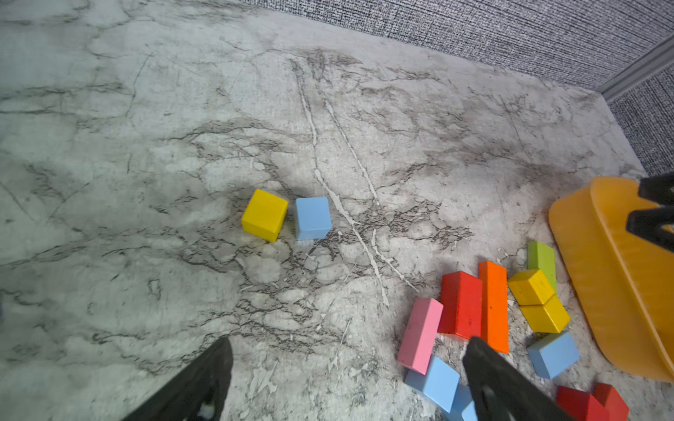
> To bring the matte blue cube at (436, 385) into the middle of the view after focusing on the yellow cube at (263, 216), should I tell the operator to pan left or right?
right
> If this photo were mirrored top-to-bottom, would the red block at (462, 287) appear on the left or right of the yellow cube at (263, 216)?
right
